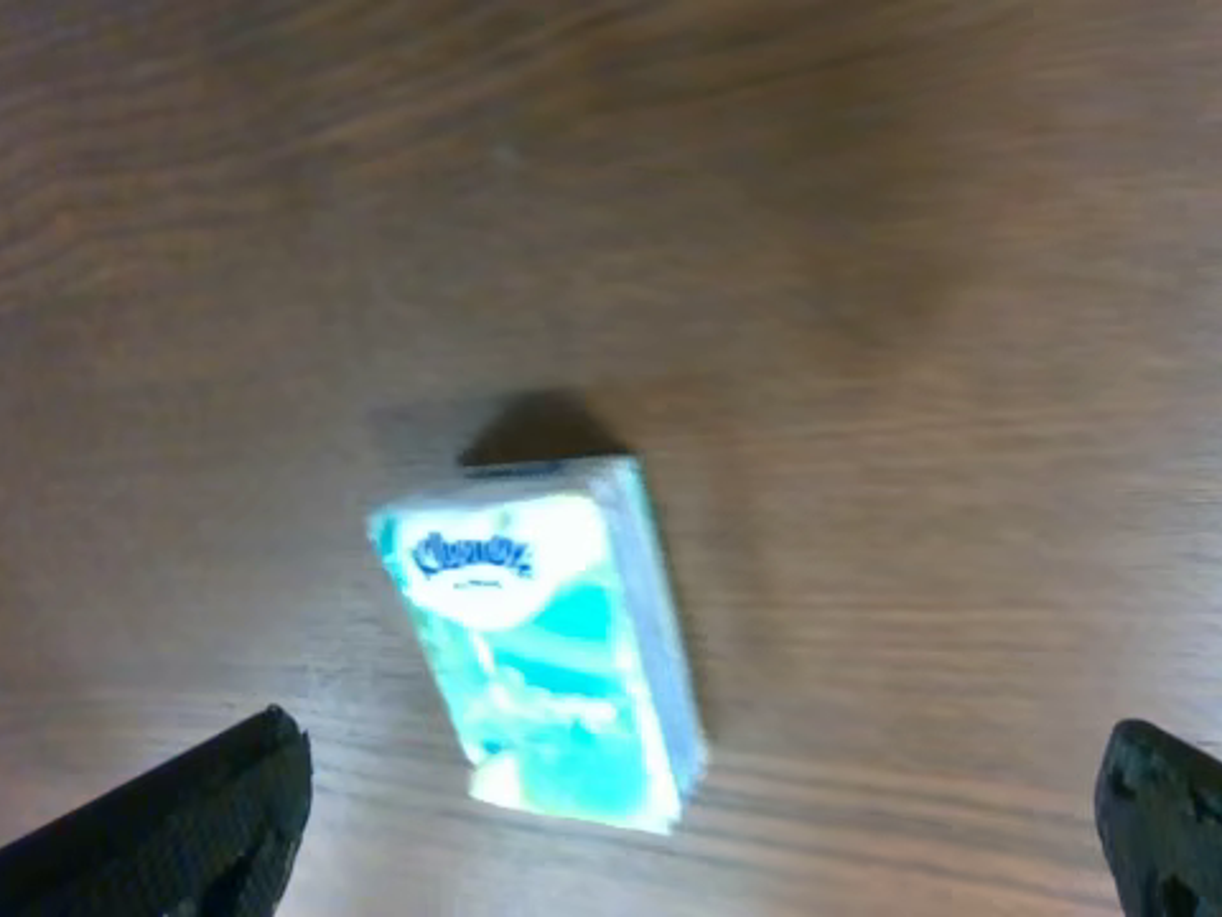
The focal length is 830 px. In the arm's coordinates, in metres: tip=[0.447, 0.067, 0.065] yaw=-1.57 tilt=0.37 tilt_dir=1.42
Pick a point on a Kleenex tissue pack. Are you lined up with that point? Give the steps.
Kleenex tissue pack: pixel (523, 556)
Spot straight below the gripper: (837, 513)
Gap right in the image ≈ -0.052 m
Gap up in the image ≈ -0.006 m
Image right, in the arm's axes = (cos(yaw), sin(yaw)) = (cos(-1.57), sin(-1.57)) = (0.001, -1.000)
Image up, in the arm's axes = (-sin(yaw), cos(yaw)) = (1.000, 0.001)
Move = gap right × image right + gap up × image up = -0.052 × (0.001, -1.000) + (-0.006) × (1.000, 0.001) = (-0.006, 0.052) m
New position = tip + move = (0.447, 0.067) + (-0.006, 0.052) = (0.441, 0.119) m
Distance to move = √((-0.006)² + 0.052²) = 0.052 m
Lined up (within 0.02 m)? 0.052 ≥ 0.02, so no
